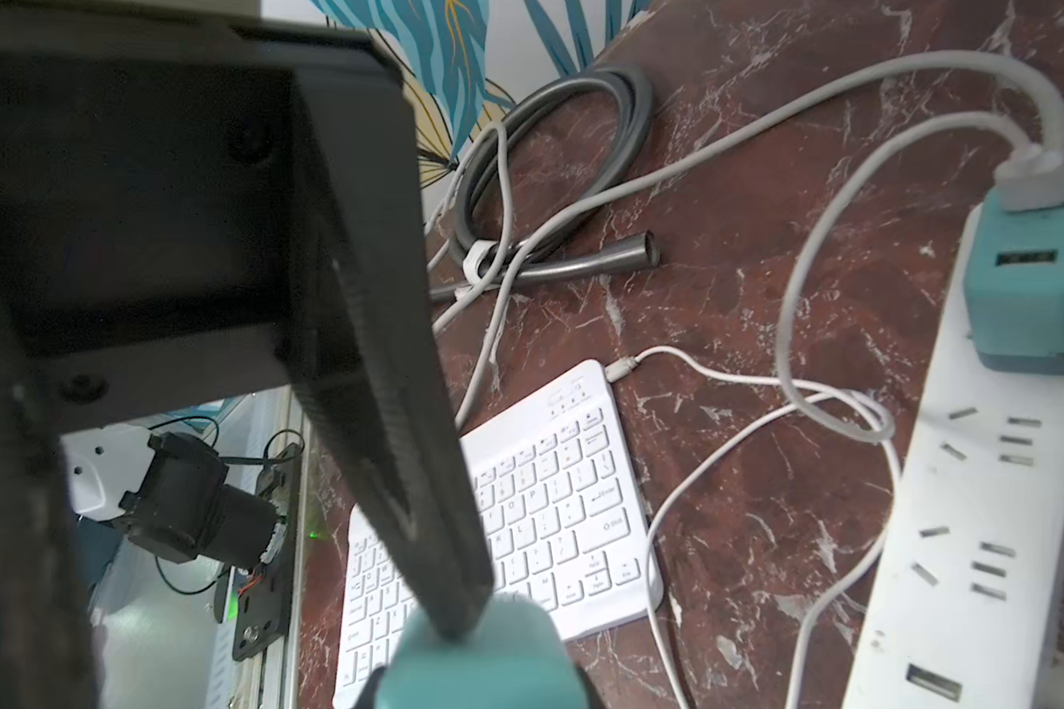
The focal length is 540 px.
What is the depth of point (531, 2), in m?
0.561
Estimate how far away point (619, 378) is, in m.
0.333
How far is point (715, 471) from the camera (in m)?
0.265
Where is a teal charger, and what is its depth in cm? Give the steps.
Position in the image: (1041, 257)
Endpoints: (1037, 209), (1037, 373)
Apparent span = 373 - 209 = 164 px
Actual span ≈ 4.9 cm
Distance = focal length * actual span / apparent span = 540 * 4.9 / 164 = 16.1 cm
